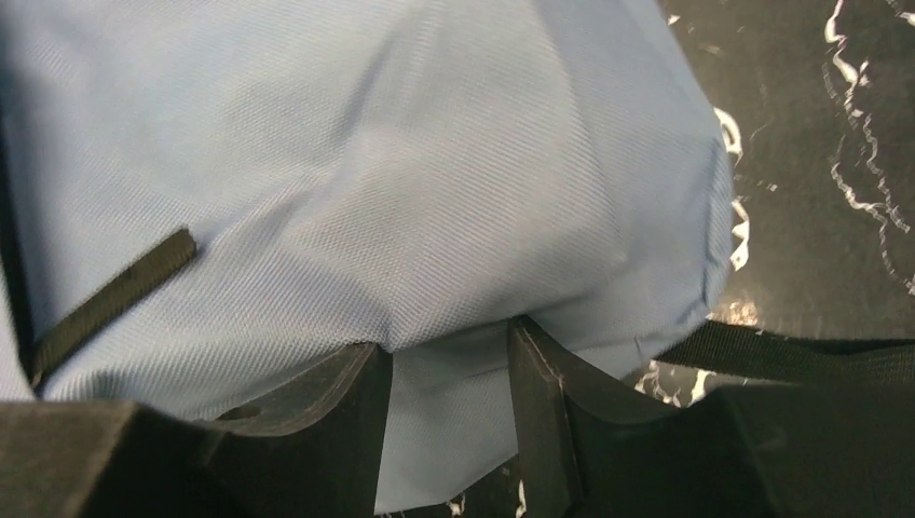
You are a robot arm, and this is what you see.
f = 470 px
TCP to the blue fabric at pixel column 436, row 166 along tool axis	3.8 centimetres
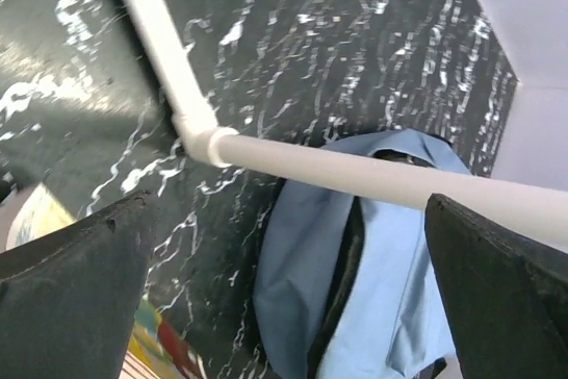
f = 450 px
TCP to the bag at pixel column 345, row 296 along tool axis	7.5 centimetres
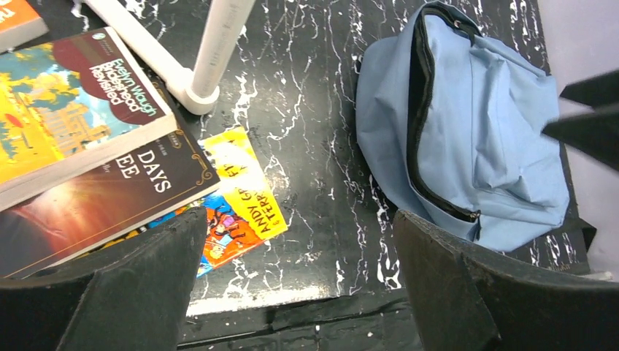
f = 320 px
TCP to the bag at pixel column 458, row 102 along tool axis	29.4 centimetres
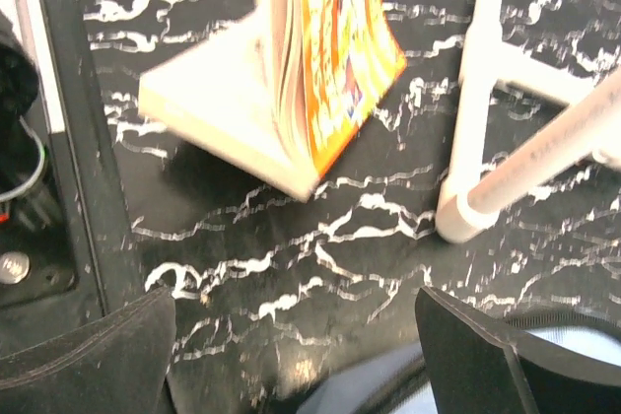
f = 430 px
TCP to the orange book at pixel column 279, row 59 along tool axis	13.9 centimetres
